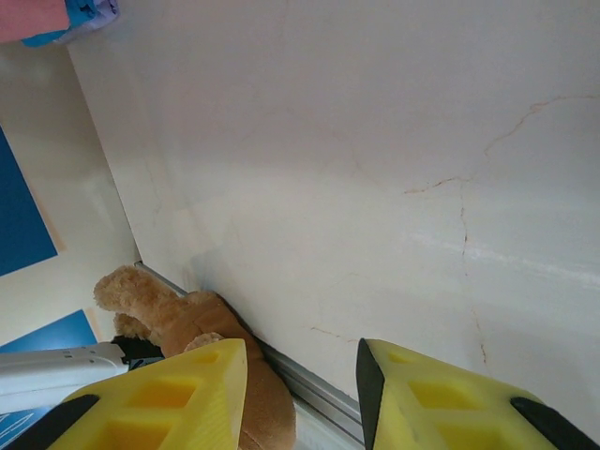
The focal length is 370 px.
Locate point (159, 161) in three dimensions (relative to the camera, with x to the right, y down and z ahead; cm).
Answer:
(-18.5, -8.5, 49.1)

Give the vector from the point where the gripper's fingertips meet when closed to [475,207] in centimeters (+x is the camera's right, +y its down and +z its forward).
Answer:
(9.3, -4.3, 10.0)

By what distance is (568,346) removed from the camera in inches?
7.28

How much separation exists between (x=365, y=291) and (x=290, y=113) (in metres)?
0.14

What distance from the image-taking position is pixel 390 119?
0.699 feet

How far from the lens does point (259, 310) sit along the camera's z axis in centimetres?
43.3

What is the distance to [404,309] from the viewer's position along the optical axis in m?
0.26

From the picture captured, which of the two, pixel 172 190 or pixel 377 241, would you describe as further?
pixel 172 190

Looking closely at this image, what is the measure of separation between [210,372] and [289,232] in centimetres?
26.0

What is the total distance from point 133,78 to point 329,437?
49.2 centimetres

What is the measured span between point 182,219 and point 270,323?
195 millimetres

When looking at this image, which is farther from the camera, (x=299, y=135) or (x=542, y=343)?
(x=299, y=135)

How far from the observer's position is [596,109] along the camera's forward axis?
0.14m

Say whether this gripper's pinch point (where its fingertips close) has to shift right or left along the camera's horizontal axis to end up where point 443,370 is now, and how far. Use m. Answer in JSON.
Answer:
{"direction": "right", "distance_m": 0.028}

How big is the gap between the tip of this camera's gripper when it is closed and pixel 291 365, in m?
0.36

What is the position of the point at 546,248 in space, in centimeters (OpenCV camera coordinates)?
(12.0, 1.1, 17.6)

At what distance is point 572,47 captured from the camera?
0.14 m

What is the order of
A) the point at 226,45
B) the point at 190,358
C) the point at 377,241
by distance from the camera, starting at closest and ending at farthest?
the point at 190,358
the point at 377,241
the point at 226,45

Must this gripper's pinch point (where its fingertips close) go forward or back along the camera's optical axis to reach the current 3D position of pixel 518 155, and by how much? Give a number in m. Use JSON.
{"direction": "forward", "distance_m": 0.076}

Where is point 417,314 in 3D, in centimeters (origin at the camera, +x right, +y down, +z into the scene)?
(8.2, 6.1, 25.2)

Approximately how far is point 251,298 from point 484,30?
0.35 metres

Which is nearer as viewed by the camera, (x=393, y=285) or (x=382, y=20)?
(x=382, y=20)

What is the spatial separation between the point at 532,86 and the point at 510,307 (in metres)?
0.12

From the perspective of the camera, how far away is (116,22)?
17.09 inches

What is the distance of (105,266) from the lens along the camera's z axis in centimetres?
76.2

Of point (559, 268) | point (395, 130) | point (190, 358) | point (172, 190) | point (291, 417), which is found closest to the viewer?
point (190, 358)

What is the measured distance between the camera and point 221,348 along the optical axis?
3.30 inches
